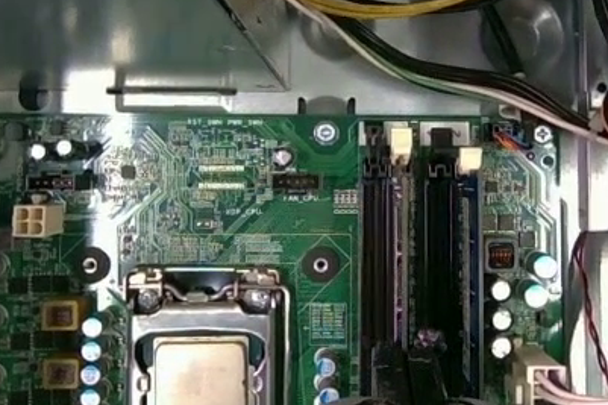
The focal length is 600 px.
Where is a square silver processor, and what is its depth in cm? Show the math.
Position in the image: (202, 372)
Edge pixels: (152, 388), (247, 388)
Size in pixels = 247 - 152 = 95 px
Real size: about 3.0 cm
Depth = focal length * real size / size in pixels = 600 * 3.0 / 95 = 18.9 cm
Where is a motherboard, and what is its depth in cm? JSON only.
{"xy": [111, 287], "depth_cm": 19.5}
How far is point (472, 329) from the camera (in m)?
0.183
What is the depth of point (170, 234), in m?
0.197
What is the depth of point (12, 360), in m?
0.192
